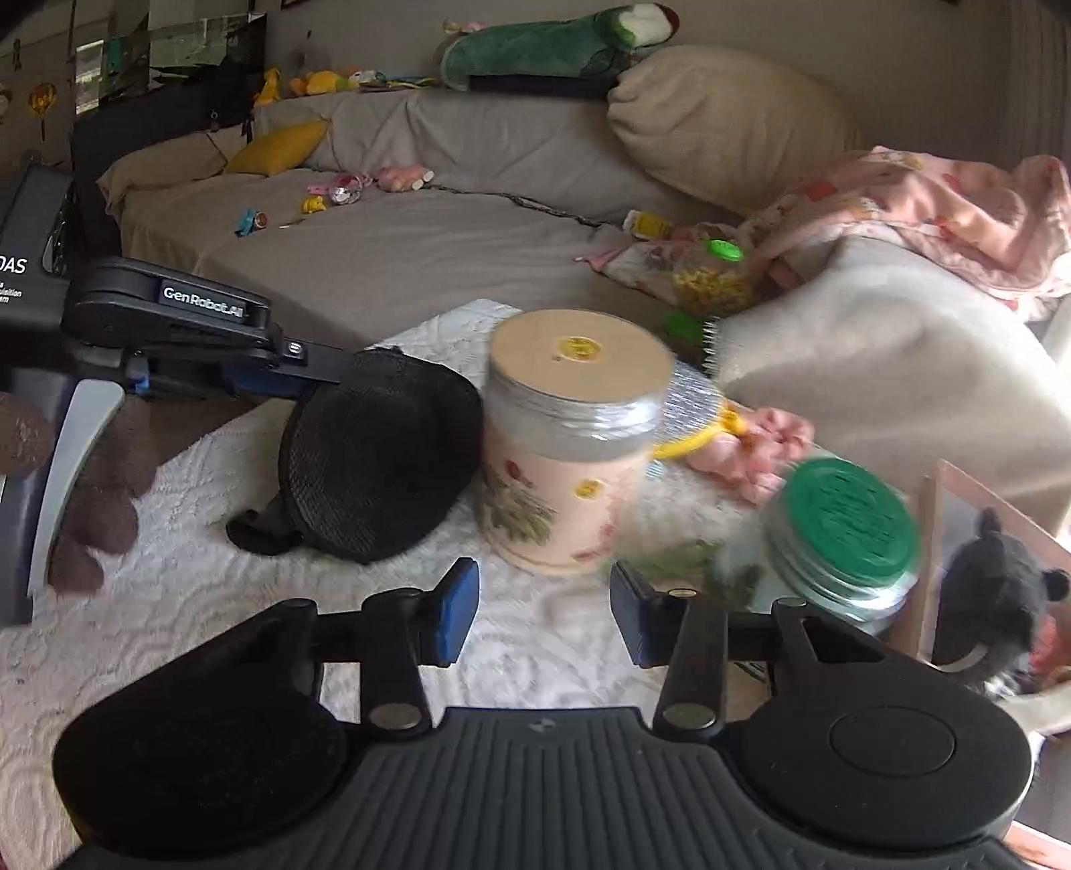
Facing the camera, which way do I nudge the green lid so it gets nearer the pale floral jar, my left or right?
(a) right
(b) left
(a)
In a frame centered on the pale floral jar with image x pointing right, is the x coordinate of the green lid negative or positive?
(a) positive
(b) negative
(a)
